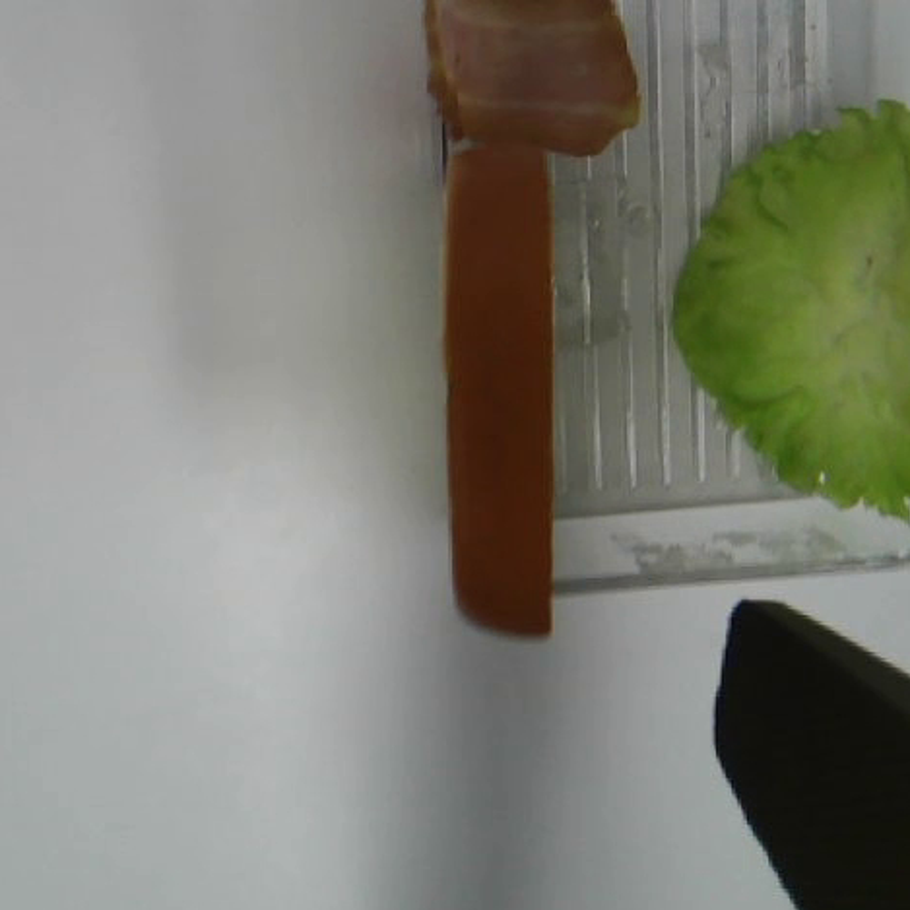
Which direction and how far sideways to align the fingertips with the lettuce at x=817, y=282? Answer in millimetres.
147 mm to the right
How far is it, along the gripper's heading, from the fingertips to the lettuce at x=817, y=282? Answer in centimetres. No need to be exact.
About 18 cm
